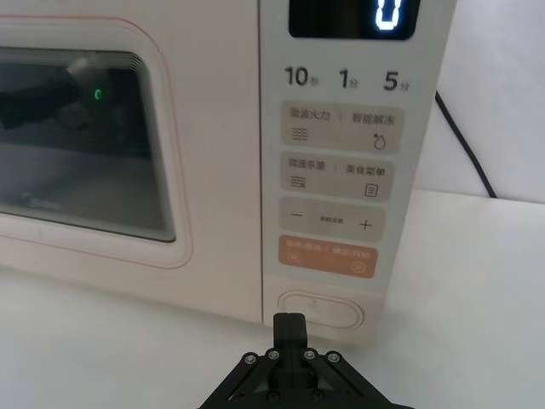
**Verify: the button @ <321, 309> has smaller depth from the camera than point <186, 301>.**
Yes

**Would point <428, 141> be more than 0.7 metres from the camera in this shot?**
No

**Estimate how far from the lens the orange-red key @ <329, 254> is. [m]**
0.205 metres

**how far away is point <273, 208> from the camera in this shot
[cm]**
19.9 centimetres

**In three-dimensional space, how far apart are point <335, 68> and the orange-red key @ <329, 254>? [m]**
0.106 metres

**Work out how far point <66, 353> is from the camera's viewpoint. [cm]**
24.8 centimetres

